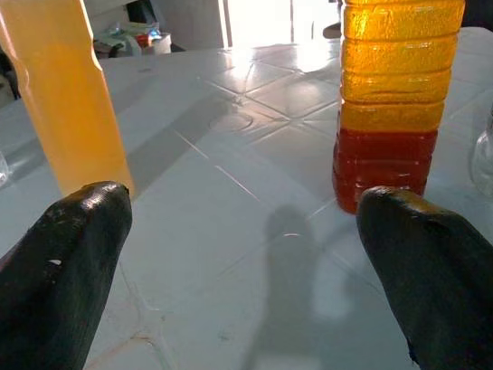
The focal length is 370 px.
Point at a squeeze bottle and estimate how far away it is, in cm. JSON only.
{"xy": [54, 80], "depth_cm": 21.6}
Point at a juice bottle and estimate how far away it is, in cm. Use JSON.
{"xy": [398, 80], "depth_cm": 19.8}
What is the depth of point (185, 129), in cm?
40.7
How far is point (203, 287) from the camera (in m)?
0.205
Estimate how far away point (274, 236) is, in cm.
23.4
